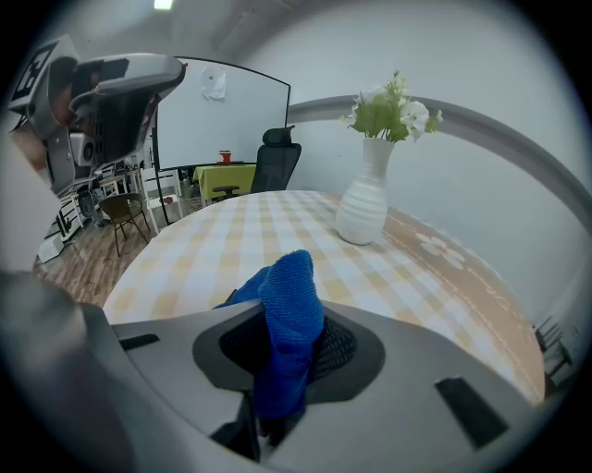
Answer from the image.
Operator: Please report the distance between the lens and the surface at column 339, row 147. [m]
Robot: 1.152 metres
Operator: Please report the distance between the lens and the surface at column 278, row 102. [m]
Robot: 1.092 metres
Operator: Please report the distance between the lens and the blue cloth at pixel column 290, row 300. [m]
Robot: 0.067 metres
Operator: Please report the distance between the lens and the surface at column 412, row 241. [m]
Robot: 0.313 metres
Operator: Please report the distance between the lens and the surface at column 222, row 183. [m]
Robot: 1.591 metres
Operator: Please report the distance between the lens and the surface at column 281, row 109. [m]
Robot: 1.154 metres
